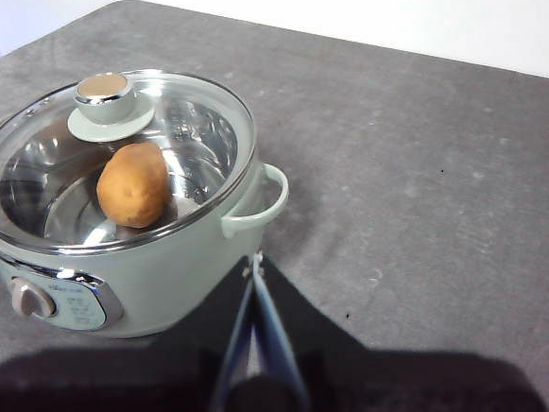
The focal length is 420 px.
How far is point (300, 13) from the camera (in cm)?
81.2
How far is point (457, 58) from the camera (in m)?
0.716
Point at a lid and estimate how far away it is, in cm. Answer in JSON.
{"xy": [40, 165], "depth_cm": 40.1}
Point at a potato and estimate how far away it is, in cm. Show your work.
Position in the image: (134, 195)
Edges: (126, 146), (139, 227)
Size in pixels = sqrt((139 - 126)^2 + (227 - 146)^2) = 82 px
Real size: about 8.0 cm
Depth = focal length * real size / size in pixels = 420 * 8.0 / 82 = 41.0 cm
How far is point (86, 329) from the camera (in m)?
0.334
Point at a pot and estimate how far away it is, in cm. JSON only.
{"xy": [77, 270], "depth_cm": 30.1}
